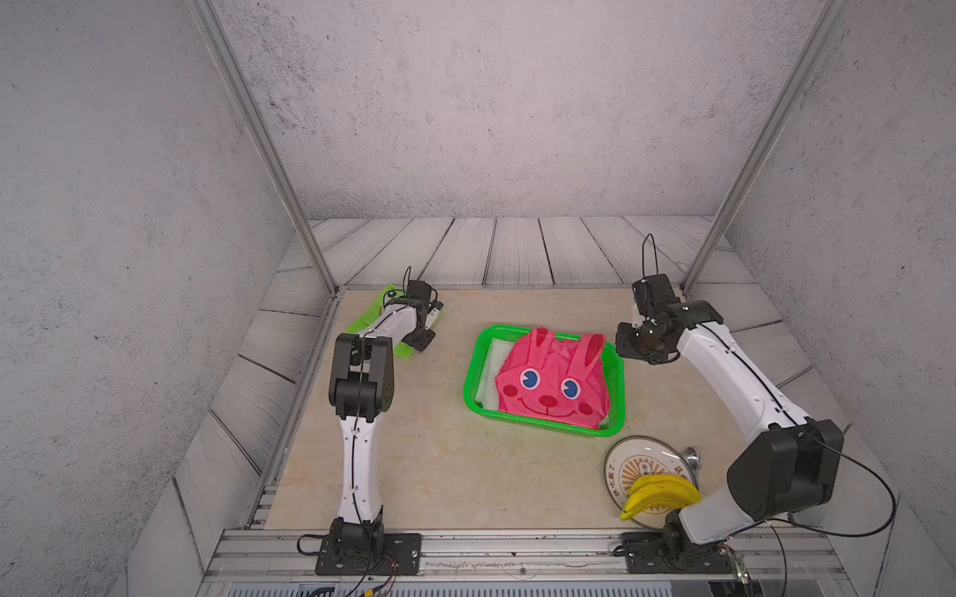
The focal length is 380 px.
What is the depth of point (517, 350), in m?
0.96
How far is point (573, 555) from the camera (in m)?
0.76
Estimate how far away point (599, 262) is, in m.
1.21
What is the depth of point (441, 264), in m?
1.21
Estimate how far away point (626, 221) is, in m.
1.09
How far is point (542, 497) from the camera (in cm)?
82.2
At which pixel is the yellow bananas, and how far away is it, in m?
(651, 492), 0.750 m
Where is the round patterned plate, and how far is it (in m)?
(632, 458), 0.863 m
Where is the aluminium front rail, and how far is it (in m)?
(447, 556), 0.758 m
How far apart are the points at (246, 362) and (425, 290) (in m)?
0.43
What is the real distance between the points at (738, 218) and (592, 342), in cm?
53.7
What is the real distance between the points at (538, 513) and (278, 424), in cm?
68.8
